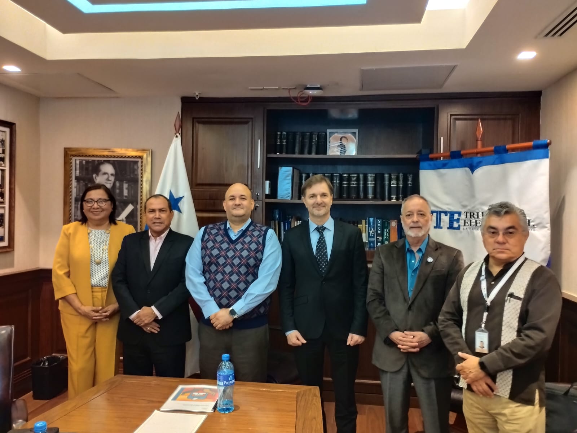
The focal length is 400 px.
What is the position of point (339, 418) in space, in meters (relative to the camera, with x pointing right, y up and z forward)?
(0.28, -1.12, 2.23)

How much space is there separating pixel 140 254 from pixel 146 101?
1.64m

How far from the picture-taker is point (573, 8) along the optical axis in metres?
1.78

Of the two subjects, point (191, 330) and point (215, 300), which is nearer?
point (215, 300)

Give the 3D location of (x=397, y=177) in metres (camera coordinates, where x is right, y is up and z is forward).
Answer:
(0.91, 0.32, 3.35)

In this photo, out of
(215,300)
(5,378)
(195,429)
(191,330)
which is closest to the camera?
(195,429)

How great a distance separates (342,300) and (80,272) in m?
1.63

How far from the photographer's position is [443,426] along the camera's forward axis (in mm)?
1982

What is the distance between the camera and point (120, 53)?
8.20 ft

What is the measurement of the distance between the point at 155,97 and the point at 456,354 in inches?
118

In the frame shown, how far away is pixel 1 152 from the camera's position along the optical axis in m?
3.12

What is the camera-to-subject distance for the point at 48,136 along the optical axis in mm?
3533

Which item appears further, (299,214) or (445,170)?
(299,214)

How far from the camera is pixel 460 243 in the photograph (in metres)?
2.81

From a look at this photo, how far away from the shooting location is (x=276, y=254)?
2.26 metres

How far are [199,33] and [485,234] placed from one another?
1949 millimetres

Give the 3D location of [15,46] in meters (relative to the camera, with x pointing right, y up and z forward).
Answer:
(-1.59, 0.99, 2.34)

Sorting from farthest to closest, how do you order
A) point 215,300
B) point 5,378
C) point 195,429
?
point 215,300 > point 5,378 > point 195,429

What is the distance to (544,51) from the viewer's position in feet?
7.47

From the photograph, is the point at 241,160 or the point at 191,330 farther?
the point at 241,160

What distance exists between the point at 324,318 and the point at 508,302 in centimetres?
91

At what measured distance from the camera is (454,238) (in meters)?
2.84

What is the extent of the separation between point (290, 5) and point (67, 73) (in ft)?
5.84
